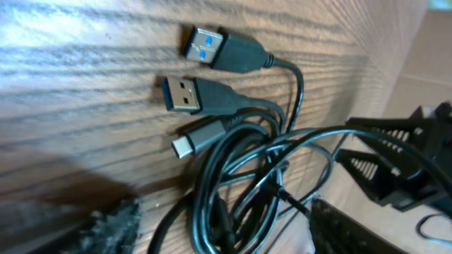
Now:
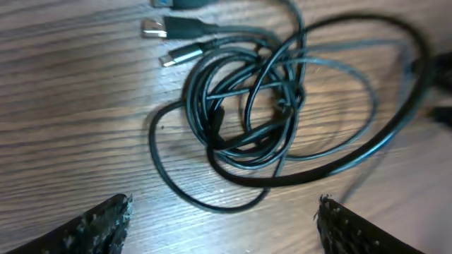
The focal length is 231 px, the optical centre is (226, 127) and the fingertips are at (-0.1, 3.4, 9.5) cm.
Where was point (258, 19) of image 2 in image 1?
[270, 89]
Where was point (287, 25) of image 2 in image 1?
[288, 97]
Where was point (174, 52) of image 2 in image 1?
[192, 131]
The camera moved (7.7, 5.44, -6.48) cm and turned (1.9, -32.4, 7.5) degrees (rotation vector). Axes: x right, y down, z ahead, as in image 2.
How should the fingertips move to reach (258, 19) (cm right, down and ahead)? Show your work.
Match in image 1: (270, 89)
Lens distortion: small
Without the rotation = (270, 89) rotated by (-1.9, 32.4, -7.5) degrees = (433, 68)
Parallax in x = 433 - 258 = 175 px
Pixels from centre = 433 - 226 = 207 px
Depth = (focal length * move right - pixels from centre * move ahead) / parallax = (231 * 7.7 - 207 * (-6.48)) / 175 = (1778.7 - (-1341.36)) / 175 = 3120.06 / 175 = 17.8 cm
Right of the camera = (x - centre x) * depth / focal length = (258 - 226) * 17.8 / 231 = 2.5 cm
Down from the camera = (y - centre y) * depth / focal length = (19 - 127) * 17.8 / 231 = -8.3 cm
From the fingertips = (right, down, depth) - fingertips = (2.5, -8.3, 17.8) - (-0.1, 3.4, 9.5) = (2.6, -11.7, 8.3) cm
Between the fingers? no
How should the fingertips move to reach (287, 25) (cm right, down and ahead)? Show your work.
Match in image 1: (288, 97)
Lens distortion: small
Without the rotation = (288, 97) rotated by (-1.9, 32.4, -7.5) degrees = (469, 72)
Parallax in x = 469 - 287 = 182 px
Pixels from centre = 469 - 226 = 243 px
Depth = (focal length * move right - pixels from centre * move ahead) / parallax = (231 * 7.7 - 243 * (-6.48)) / 182 = (1778.7 - (-1574.64)) / 182 = 3353.34 / 182 = 18.4 cm
Right of the camera = (x - centre x) * depth / focal length = (287 - 226) * 18.4 / 231 = 4.9 cm
Down from the camera = (y - centre y) * depth / focal length = (25 - 127) * 18.4 / 231 = -8.1 cm
From the fingertips = (right, down, depth) - fingertips = (4.9, -8.1, 18.4) - (-0.1, 3.4, 9.5) = (5.0, -11.5, 8.9) cm
Between the fingers? no
